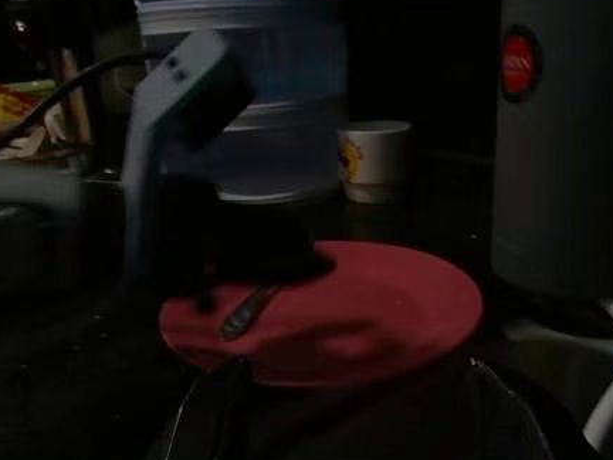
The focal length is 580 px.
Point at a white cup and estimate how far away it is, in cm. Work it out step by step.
Position in the image: (376, 159)
Endpoints: (341, 162), (406, 162)
Span in pixels = 406 - 341 = 65 px
True span ≈ 7.2 cm
Depth = focal length · true span / span in pixels = 580 · 7.2 / 65 = 64.2 cm
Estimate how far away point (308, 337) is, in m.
0.377
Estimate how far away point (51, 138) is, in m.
0.911
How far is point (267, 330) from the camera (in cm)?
38.5
